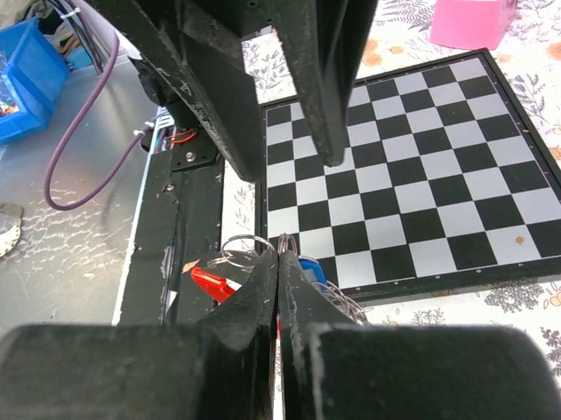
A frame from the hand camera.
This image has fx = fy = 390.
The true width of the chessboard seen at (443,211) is 0.309 metres.
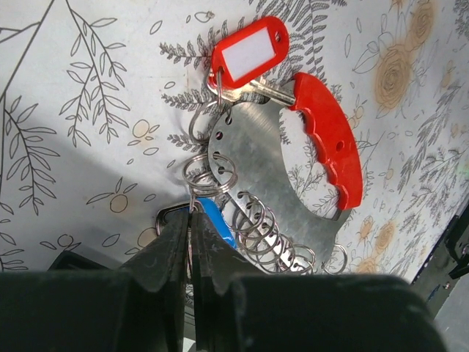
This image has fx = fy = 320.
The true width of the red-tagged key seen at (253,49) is 0.022 metres.
